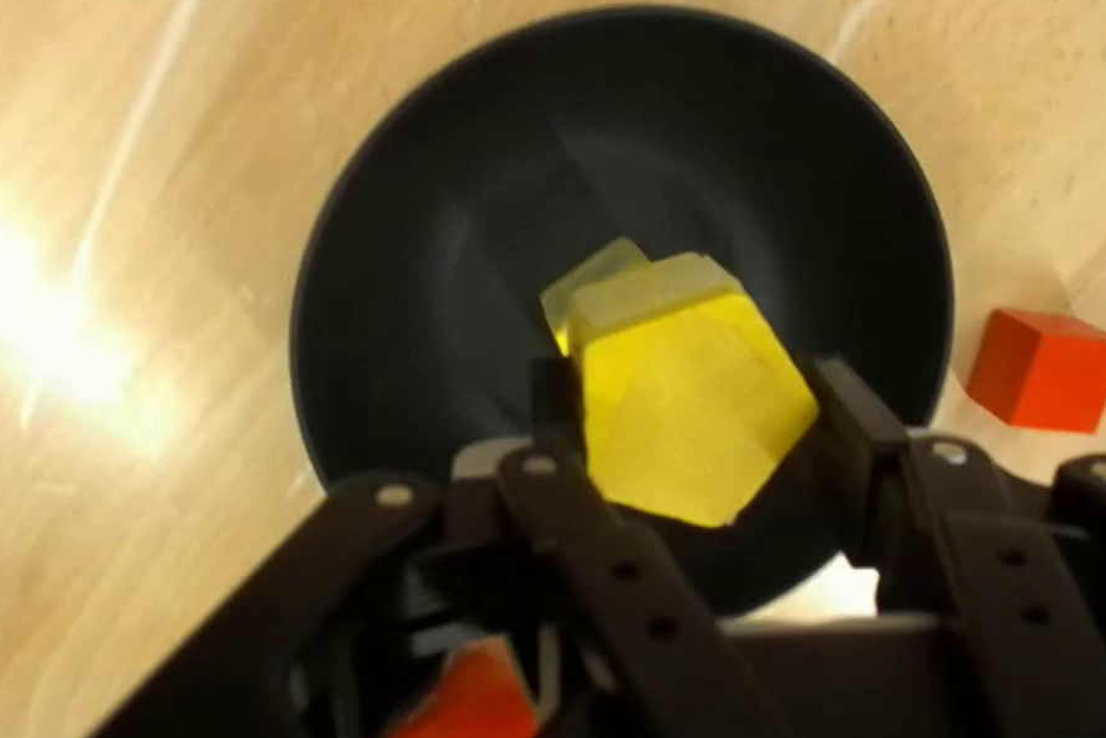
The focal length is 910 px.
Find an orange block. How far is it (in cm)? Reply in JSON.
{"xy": [1046, 367], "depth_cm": 29.1}
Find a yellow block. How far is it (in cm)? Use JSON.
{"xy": [700, 411], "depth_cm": 15.1}
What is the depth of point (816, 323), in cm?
27.7
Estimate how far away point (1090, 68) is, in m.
0.291
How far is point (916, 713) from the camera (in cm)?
8.2
